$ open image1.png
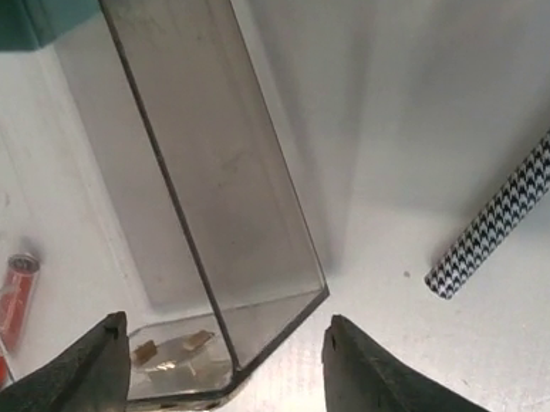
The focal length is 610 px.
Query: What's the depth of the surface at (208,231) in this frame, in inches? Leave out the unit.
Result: 5.5
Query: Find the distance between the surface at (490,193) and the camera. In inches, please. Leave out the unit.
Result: 6.6
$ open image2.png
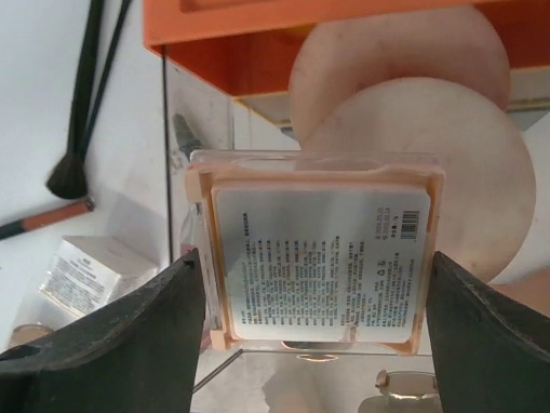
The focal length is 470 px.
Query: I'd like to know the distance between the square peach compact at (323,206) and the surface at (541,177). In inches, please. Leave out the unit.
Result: 10.2
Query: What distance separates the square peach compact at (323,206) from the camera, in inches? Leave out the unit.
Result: 4.7
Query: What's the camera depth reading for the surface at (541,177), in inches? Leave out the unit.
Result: 12.2
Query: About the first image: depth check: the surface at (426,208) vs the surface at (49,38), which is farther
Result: surface at (49,38)
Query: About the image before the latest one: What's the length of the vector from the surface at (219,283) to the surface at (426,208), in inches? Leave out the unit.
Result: 2.7
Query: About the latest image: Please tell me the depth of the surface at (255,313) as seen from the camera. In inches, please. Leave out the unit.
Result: 5.5
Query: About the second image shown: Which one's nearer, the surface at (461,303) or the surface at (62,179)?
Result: surface at (461,303)
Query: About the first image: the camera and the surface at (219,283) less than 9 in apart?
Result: yep
